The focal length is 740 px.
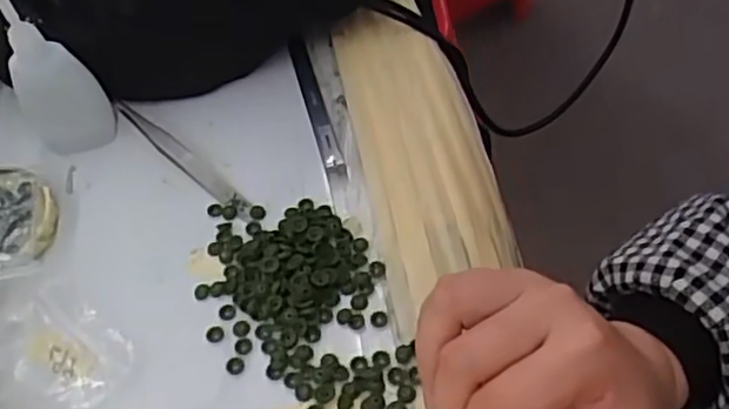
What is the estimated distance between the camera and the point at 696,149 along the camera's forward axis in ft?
5.883

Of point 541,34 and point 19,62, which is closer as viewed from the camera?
point 19,62

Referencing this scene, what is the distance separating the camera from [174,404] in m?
0.326

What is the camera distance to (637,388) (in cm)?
27.2

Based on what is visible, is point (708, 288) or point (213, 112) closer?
point (708, 288)

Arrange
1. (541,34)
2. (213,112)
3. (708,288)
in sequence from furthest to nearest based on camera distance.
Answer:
(541,34) → (213,112) → (708,288)

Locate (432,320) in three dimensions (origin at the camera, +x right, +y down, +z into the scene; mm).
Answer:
(26, 44, 282)

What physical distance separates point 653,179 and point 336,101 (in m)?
1.559

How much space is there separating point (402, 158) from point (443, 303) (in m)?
0.130

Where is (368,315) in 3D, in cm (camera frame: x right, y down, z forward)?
(0.2, 5.2, 34.5)

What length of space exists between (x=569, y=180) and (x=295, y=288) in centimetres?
153.0

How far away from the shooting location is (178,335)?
346 millimetres

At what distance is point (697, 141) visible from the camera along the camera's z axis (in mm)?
1780

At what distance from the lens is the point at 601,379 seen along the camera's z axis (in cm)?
26.5

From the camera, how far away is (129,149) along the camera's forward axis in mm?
434

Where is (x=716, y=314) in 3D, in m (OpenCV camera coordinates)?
(0.150, 0.047, 0.317)

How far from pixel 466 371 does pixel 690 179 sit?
1737mm

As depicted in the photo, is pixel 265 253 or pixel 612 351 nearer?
pixel 612 351

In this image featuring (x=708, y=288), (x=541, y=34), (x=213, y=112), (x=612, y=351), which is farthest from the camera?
(x=541, y=34)

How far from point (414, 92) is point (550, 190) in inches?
55.94

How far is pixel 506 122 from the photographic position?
5.674 feet

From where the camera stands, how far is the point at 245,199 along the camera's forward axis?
1.306 feet

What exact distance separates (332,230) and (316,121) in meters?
0.075
